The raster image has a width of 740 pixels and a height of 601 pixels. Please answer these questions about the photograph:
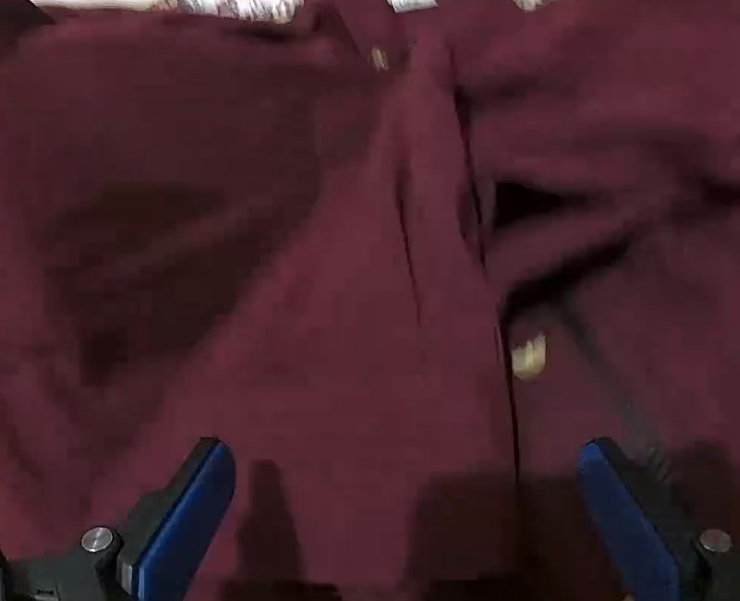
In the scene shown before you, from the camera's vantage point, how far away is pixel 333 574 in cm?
12.0

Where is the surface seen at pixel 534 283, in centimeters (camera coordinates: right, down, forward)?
(6.7, -0.7, 18.0)

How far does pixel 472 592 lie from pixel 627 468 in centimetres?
7.1

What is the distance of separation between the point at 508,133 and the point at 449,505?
0.177 meters

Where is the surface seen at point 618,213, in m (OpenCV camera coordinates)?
(0.107, -0.039, 0.178)

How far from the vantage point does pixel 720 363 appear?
12.5 cm

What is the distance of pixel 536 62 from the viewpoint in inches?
9.06

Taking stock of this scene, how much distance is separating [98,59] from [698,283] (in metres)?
0.280

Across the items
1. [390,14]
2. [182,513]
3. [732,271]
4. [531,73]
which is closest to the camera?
[182,513]

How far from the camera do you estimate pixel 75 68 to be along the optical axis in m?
0.162

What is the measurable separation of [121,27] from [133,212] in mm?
105

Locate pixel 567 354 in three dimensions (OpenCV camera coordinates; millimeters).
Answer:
(71, 19, 156)

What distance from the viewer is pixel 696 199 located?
17.0 centimetres

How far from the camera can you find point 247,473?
14.2 centimetres

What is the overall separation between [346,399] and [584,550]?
9.0cm

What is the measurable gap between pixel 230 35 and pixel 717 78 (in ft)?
0.908

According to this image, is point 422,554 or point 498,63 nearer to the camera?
point 422,554

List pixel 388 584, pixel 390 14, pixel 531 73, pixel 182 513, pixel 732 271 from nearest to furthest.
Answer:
pixel 182 513 → pixel 388 584 → pixel 732 271 → pixel 531 73 → pixel 390 14

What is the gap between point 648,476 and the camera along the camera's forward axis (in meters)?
0.076

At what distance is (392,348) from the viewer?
0.158 meters

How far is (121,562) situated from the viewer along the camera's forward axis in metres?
0.062

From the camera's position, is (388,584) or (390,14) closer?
(388,584)
